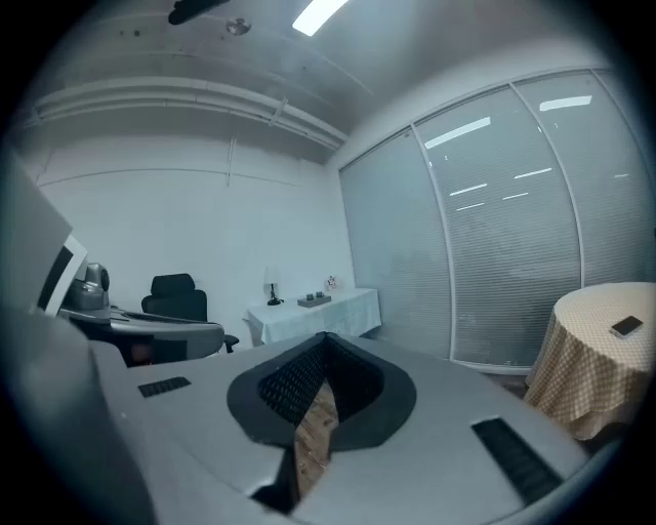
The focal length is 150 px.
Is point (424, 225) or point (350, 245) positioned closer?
point (424, 225)

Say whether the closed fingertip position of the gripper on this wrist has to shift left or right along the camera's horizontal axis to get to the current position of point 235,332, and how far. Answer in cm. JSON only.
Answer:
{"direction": "left", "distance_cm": 85.4}

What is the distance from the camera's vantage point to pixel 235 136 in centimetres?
134.7

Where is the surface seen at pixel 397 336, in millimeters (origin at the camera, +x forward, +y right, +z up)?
(1475, 722, -833)

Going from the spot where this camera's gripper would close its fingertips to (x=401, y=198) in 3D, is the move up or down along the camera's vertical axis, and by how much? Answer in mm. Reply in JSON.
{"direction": "up", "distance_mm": 642}

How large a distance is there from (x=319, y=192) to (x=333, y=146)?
682 mm

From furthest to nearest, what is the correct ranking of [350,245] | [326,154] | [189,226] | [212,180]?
1. [326,154]
2. [350,245]
3. [212,180]
4. [189,226]

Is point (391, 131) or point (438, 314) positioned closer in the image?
point (438, 314)

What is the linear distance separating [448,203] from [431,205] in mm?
152

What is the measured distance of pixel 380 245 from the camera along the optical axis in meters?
1.595

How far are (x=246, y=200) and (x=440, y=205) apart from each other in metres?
1.814

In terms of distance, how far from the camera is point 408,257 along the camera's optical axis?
1376 mm

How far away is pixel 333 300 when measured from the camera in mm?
1339

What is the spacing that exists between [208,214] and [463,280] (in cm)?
226.0

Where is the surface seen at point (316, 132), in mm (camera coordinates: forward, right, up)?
(1598, -164, 1556)

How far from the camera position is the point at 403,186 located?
134.1 cm

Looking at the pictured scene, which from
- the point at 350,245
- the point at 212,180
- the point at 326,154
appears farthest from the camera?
the point at 326,154

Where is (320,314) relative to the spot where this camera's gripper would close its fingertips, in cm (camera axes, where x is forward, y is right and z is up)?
(103.5, -6.3, -37.0)

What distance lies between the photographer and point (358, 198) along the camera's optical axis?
1770 millimetres

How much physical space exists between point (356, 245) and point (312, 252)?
542mm

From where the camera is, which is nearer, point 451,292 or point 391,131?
point 451,292

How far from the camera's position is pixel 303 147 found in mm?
1976

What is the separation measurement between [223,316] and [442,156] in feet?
7.777

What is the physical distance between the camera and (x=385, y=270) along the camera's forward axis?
1569 millimetres

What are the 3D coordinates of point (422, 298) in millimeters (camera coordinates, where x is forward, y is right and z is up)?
(1281, 861, -370)

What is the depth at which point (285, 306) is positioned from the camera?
133.3cm

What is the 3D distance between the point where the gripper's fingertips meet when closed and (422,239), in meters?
1.445
